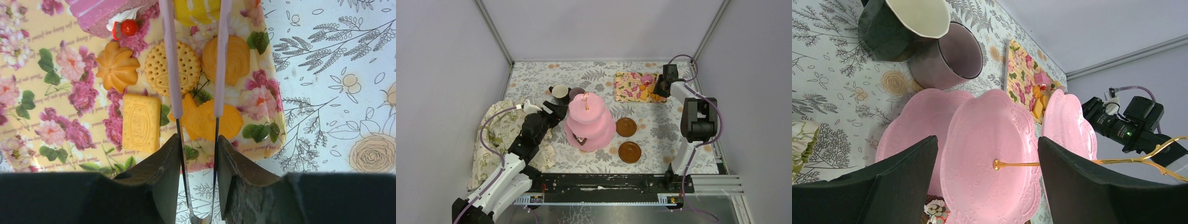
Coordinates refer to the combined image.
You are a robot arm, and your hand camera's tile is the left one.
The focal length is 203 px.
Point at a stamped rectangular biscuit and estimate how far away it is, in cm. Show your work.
Location: (140, 122)
Edges: (123, 122), (159, 124)
Apparent size = √((159 − 123)² + (124 − 122)²) = 36 px
Physical size ≈ 3.6 cm
Depth = focal length × physical size ÷ apparent size = 203 × 3.6 ÷ 36 = 20.3 cm
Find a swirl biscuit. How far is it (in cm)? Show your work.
Location: (117, 68)
Edges: (104, 48), (129, 85)
Apparent size = √((129 − 104)² + (85 − 48)²) = 45 px
Physical size ≈ 3.7 cm
Depth = focal length × physical size ÷ apparent size = 203 × 3.7 ÷ 45 = 16.7 cm
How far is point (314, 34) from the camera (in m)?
0.160
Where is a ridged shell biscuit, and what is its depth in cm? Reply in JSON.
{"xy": [237, 58], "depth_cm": 15.9}
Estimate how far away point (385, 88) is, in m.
0.161
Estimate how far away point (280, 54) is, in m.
0.167
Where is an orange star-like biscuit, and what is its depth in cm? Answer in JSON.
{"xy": [229, 122], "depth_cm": 16.9}
